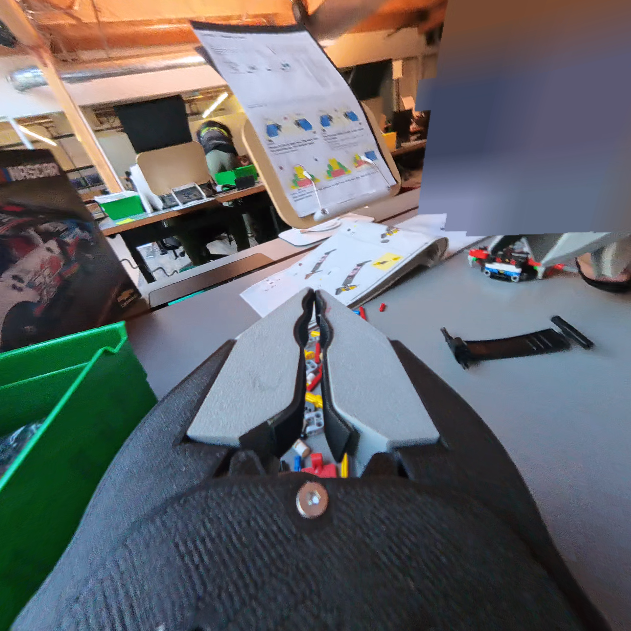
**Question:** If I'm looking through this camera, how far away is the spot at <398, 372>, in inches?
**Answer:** 3 inches

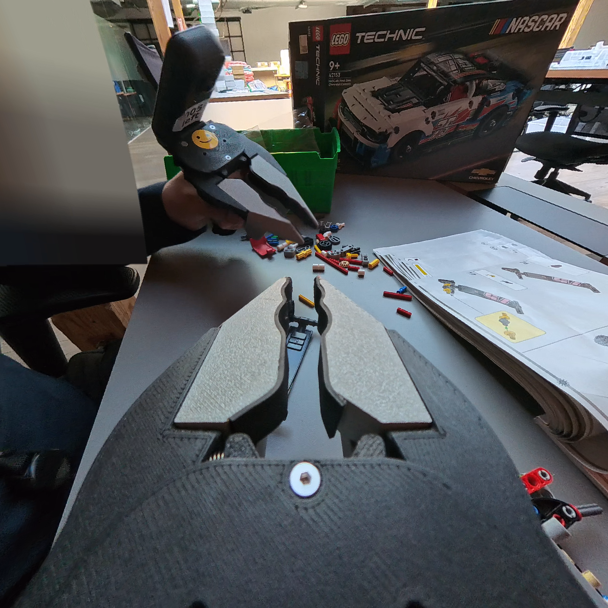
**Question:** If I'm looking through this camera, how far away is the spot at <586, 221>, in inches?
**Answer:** 16 inches

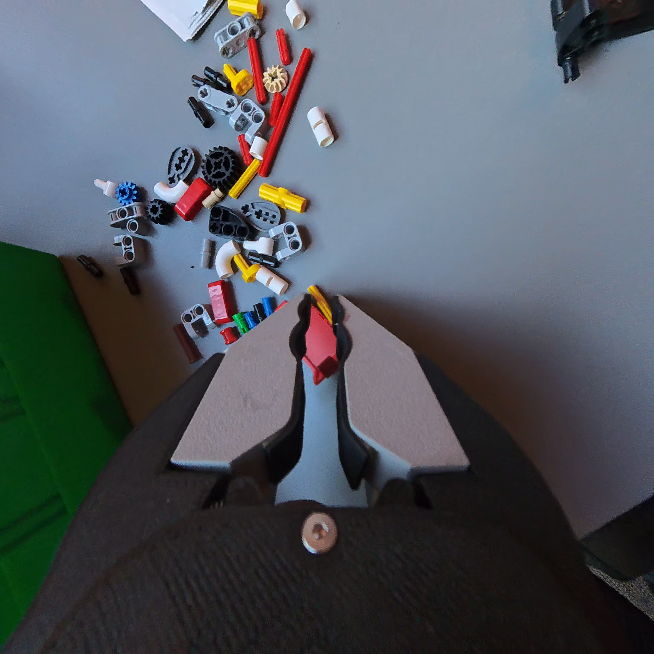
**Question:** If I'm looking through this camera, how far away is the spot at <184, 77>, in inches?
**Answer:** 6 inches

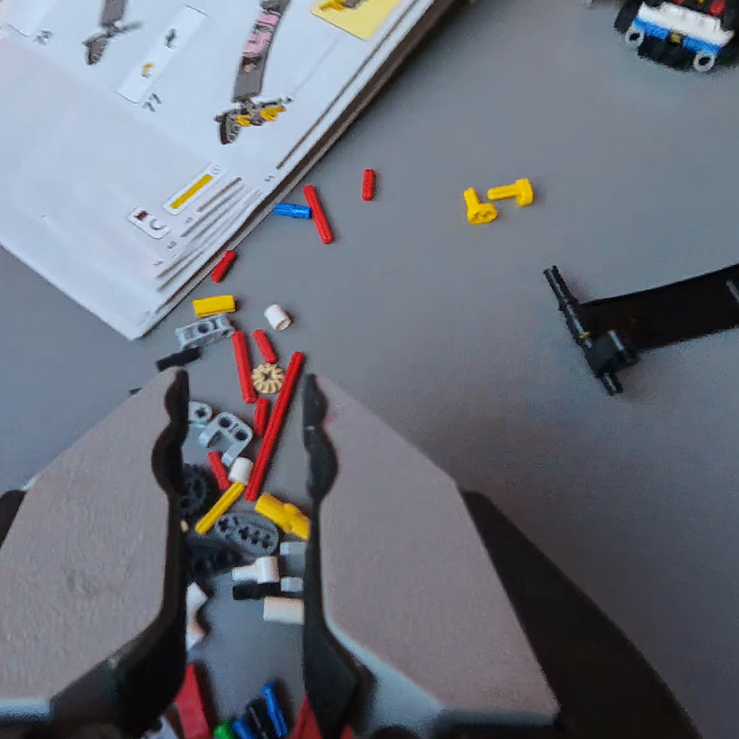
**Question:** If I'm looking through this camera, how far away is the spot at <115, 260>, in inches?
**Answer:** 9 inches

